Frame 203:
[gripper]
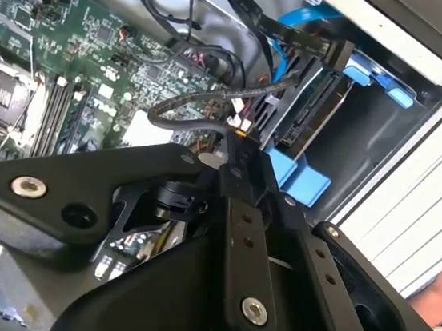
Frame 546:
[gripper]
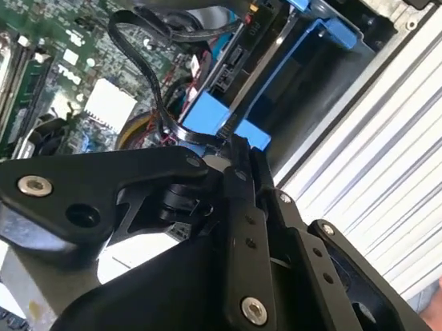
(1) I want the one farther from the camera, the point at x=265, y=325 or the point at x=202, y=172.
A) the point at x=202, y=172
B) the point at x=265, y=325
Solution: A)
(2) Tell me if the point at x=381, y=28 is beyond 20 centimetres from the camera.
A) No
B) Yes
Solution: A)
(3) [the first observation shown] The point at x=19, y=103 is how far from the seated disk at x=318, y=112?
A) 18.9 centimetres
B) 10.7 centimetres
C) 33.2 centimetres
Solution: C)
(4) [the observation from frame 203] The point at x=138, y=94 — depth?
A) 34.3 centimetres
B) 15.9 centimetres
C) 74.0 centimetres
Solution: A)
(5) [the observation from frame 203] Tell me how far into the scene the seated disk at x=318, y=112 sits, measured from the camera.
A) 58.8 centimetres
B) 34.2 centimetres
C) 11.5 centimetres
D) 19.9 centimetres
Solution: D)
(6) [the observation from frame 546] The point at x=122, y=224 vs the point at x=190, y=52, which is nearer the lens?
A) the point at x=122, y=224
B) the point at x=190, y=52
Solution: A)
